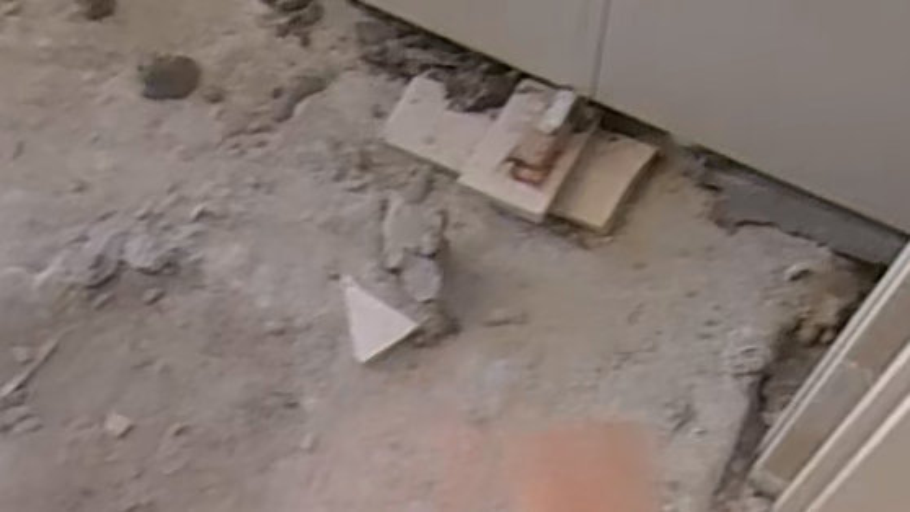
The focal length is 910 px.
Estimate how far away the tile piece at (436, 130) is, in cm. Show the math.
Opposite edges: (396, 102), (473, 150)
Physical size ≈ 5.7 cm
Size in the image = √((473 − 396)² + (150 − 102)²) = 91 px
Depth = focal length × physical size / size in the image = 910 × 5.7 / 91 = 57.0 cm
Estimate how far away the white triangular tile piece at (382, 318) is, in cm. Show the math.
Opposite edges: (341, 277), (417, 329)
Physical size ≈ 5.3 cm
Size in the image = √((417 − 341)² + (329 − 277)²) = 92 px
Depth = focal length × physical size / size in the image = 910 × 5.3 / 92 = 52.4 cm
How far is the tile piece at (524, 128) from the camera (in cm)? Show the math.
Opposite edges: (569, 90), (503, 207)
Physical size ≈ 8.1 cm
Size in the image = √((569 − 503)² + (207 − 90)²) = 134 px
Depth = focal length × physical size / size in the image = 910 × 8.1 / 134 = 55.0 cm
